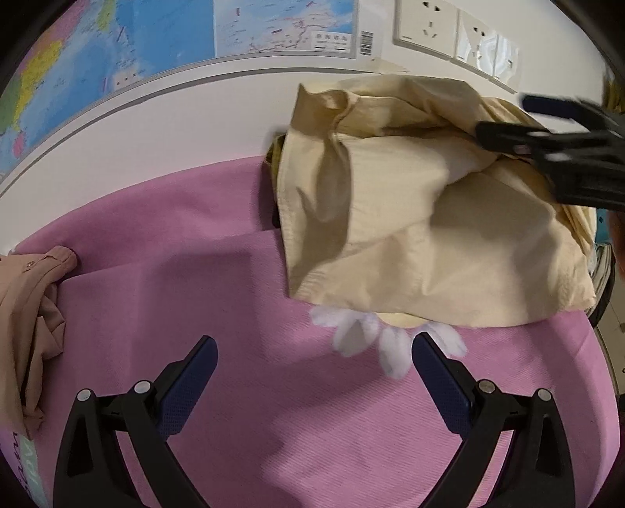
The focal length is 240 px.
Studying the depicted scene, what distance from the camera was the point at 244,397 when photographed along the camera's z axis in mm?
128

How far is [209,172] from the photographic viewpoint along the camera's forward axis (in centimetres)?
21.8

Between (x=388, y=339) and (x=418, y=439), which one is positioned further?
(x=388, y=339)

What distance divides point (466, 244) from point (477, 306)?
0.162 ft

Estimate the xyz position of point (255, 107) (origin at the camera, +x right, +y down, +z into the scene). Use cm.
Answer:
(-5.3, -14.8, 18.4)

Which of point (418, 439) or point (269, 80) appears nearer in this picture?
point (418, 439)

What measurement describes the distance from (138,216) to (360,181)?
0.24 m

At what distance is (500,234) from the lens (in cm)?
13.5

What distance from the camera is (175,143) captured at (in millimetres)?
187

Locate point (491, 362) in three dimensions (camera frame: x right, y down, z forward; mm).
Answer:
(141, 75, 139)

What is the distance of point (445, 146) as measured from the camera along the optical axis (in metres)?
0.14

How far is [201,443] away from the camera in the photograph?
0.10 m

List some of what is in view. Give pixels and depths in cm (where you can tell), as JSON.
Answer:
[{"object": "crumpled cream garment", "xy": [422, 219], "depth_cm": 12.9}, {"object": "peach cloth", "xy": [27, 313]}]

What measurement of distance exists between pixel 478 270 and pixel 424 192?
0.07 meters

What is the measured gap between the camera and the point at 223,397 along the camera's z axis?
12.7 cm

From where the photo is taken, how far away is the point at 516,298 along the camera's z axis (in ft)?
0.47

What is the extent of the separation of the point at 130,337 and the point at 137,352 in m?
0.02
